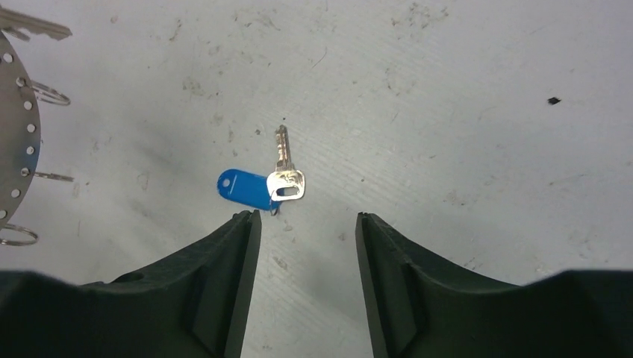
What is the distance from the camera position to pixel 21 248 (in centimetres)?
25.3

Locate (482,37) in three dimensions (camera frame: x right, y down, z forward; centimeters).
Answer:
(11.2, -9.4, 21.4)

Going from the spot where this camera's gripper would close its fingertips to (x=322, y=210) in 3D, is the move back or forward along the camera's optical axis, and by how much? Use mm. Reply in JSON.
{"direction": "forward", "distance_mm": 66}

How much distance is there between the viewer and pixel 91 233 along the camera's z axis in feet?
0.800

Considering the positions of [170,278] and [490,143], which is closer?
[170,278]

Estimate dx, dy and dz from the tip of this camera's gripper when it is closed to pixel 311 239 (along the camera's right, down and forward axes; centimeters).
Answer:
(0.1, 2.2, 6.5)

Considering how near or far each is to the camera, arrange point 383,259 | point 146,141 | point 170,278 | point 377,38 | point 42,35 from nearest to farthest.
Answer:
point 170,278 < point 383,259 < point 377,38 < point 146,141 < point 42,35

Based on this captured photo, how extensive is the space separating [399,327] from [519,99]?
18.6cm

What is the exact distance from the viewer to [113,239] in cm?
24.0

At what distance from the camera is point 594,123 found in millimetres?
194

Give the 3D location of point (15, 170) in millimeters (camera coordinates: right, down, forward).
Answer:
(-150, -4, 160)

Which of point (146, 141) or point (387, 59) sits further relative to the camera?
point (146, 141)

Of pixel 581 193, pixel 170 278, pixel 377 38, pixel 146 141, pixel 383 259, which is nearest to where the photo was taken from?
pixel 170 278

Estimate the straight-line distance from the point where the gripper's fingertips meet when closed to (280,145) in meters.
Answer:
0.090

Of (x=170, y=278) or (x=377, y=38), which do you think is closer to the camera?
(x=170, y=278)

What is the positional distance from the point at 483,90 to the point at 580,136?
6.2 centimetres

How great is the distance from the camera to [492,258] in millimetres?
193

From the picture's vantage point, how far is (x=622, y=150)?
0.190 m

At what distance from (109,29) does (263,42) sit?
0.454 feet

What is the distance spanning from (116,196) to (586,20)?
34.5 centimetres

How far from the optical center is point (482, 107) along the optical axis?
207mm

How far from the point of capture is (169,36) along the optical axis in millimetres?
257

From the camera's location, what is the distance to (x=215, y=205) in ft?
0.752

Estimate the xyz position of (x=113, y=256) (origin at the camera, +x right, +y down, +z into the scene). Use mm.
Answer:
(-149, 58, 238)

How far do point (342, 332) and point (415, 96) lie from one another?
16.0cm

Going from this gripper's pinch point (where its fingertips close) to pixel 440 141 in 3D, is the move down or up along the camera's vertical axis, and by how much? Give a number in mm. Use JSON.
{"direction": "up", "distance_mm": 42}

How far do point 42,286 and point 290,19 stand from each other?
0.244 meters
